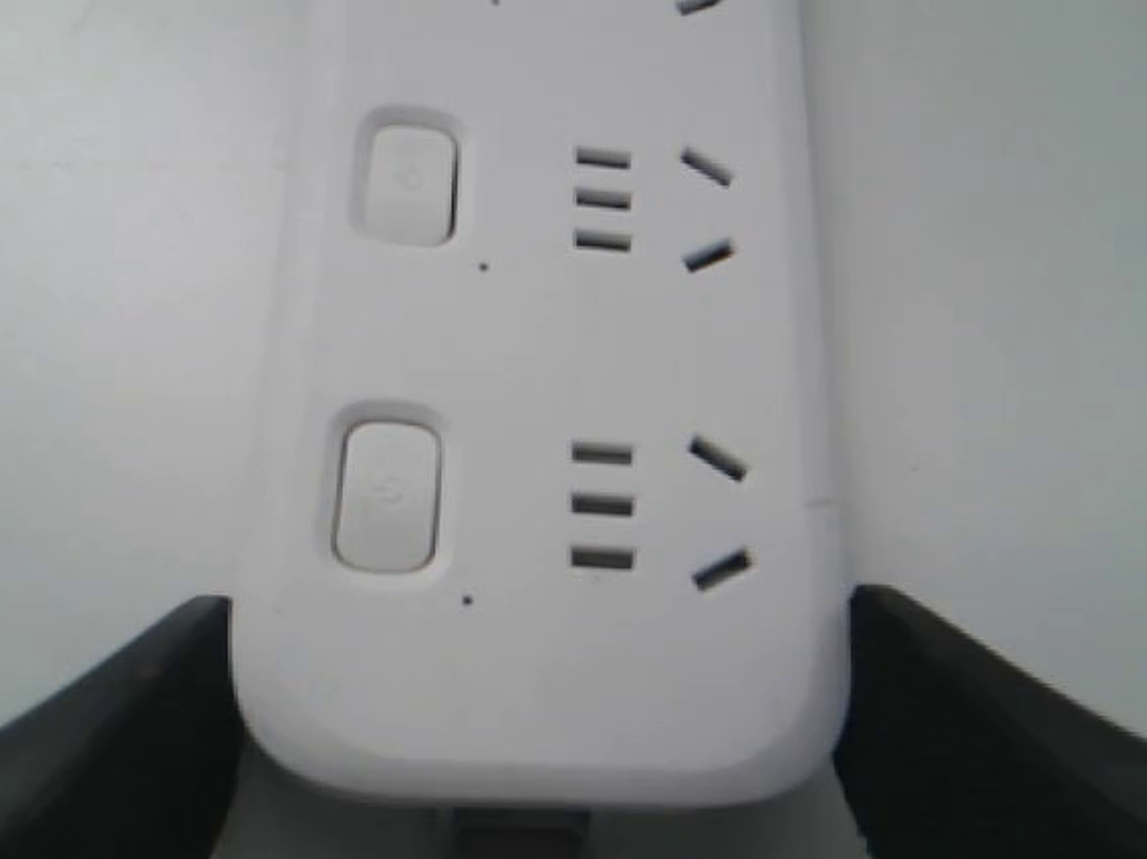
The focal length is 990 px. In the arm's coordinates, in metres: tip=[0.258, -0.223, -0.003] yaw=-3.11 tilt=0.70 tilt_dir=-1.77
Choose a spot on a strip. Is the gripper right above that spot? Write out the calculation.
Strip: pixel (535, 686)
Where the gripper would land: (544, 703)
Error right in the image ≈ -0.004 m
Error up in the image ≈ 0.001 m
Image right, in the arm's axes = (cos(yaw), sin(yaw)) = (cos(-3.11), sin(-3.11)) = (-1.000, -0.032)
Image up, in the arm's axes = (-sin(yaw), cos(yaw)) = (0.032, -1.000)
Move = error right * image right + error up * image up = -0.004 * (-1.000, -0.032) + 0.001 * (0.032, -1.000) = (0.004, -0.001) m
Goal = tip + move = (0.258, -0.223) + (0.004, -0.001) = (0.262, -0.224) m
Distance to move = sqrt(0.004^2 + (-0.001)^2) = 0.004 m
Lined up (within 0.02 m)? 0.004 < 0.02, so yes
